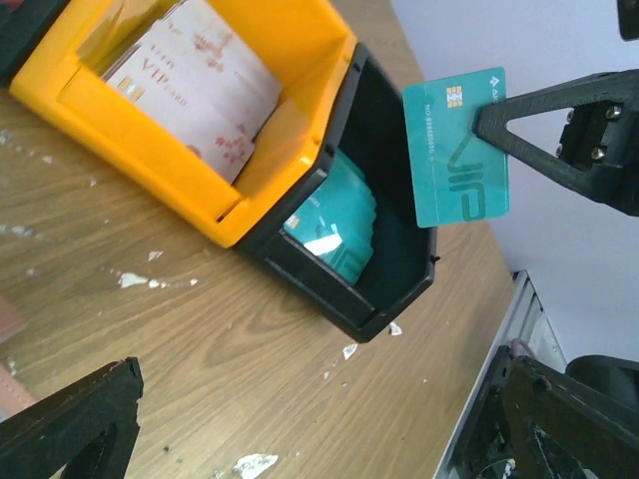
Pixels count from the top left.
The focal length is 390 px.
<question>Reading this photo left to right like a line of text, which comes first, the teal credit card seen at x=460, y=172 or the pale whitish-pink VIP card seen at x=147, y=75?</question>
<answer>The pale whitish-pink VIP card.</answer>
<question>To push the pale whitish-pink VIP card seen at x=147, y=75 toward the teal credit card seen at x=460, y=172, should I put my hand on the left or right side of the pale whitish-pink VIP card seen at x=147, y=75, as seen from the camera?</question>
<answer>Left.</answer>
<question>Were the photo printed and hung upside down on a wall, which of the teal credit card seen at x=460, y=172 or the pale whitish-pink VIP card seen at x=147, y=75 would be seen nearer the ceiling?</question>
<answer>The teal credit card.</answer>
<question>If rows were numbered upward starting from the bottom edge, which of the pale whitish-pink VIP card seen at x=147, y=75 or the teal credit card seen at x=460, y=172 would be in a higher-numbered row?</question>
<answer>The pale whitish-pink VIP card.</answer>
